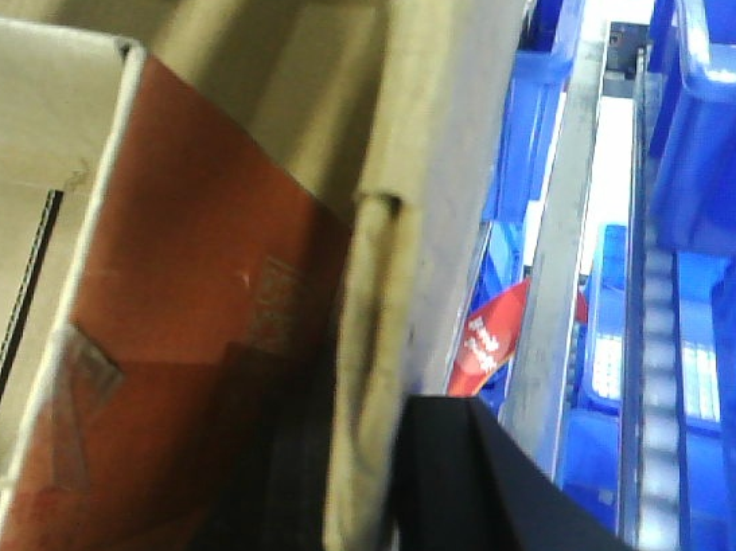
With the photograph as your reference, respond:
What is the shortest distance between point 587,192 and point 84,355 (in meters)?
0.521

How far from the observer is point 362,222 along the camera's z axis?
76mm

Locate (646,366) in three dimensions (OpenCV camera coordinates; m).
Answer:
(0.206, 0.067, 0.495)

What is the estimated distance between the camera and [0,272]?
0.920ft

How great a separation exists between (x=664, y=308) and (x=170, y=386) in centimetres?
48.0

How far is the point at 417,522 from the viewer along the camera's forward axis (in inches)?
3.14

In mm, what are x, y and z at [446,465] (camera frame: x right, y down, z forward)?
(11, 26, 90)

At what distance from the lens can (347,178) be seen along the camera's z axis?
0.271 metres

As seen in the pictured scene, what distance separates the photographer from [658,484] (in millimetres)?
434

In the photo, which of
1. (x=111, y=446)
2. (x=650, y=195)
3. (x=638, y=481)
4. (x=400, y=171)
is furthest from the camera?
(x=650, y=195)

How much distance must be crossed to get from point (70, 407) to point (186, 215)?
0.132 feet

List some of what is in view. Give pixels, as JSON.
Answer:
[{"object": "red packet", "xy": [493, 348]}]

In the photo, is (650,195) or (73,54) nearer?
(73,54)

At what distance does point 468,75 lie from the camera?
4.01 inches

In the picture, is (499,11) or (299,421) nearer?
(299,421)

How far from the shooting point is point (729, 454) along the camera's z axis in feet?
1.383

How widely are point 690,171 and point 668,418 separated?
0.577 ft

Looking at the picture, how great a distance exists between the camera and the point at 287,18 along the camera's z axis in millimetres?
305
